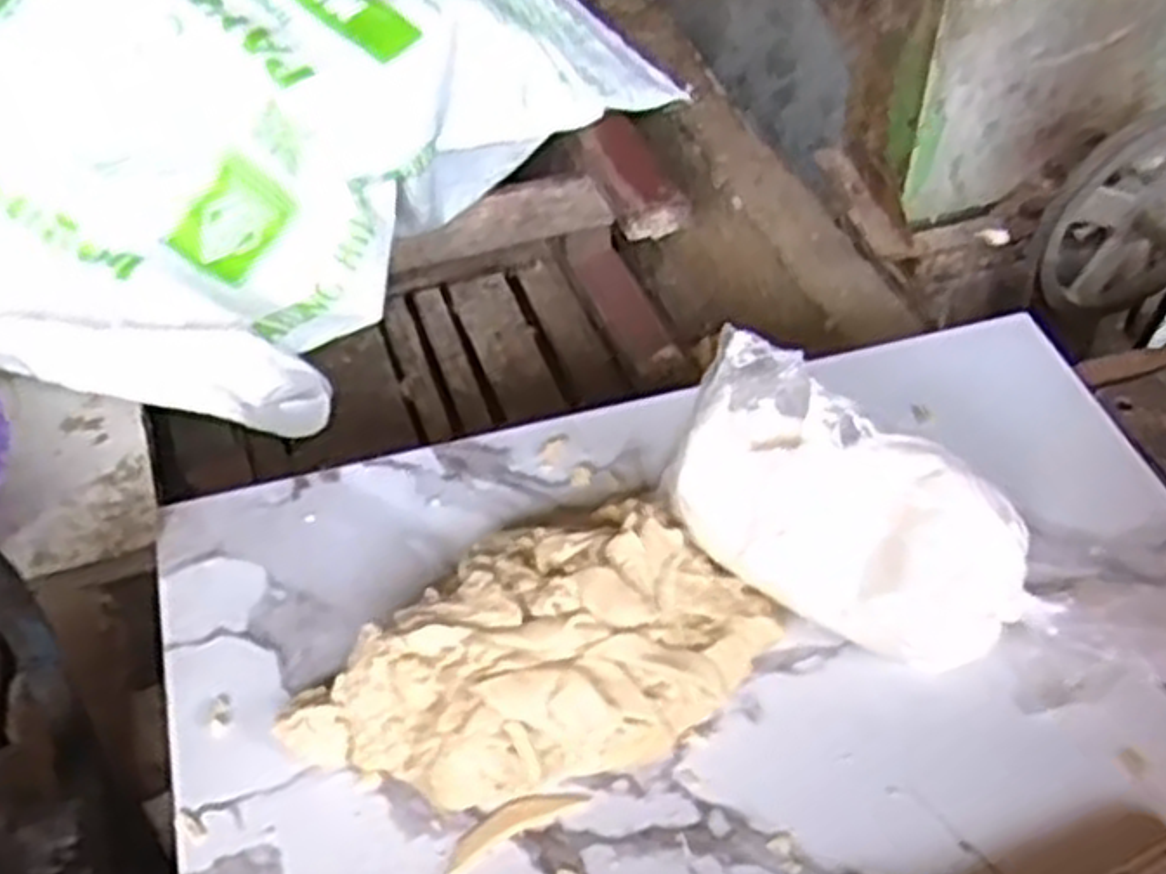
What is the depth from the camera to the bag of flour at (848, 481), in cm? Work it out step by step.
Edge pixels: (699, 386), (1031, 608)
Real size across the view ≈ 17.8 cm
Size in pixels = √((1031 - 699)² + (608 - 386)²) = 399 px
Focal length ≈ 1220 px
Depth = focal length × real size / size in pixels = 1220 × 17.8 / 399 = 54.4 cm
